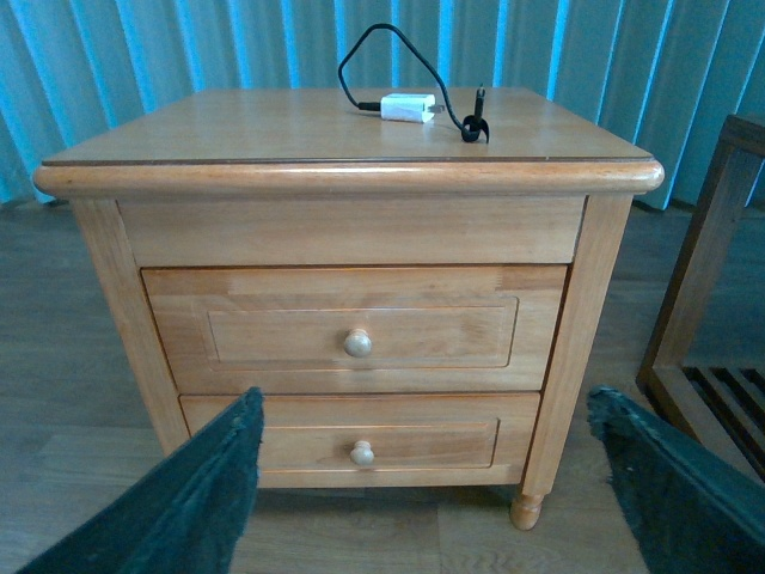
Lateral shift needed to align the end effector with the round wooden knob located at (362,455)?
left 3 cm
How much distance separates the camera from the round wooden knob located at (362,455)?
51 cm
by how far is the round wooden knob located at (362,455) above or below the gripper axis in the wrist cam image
down 34 cm
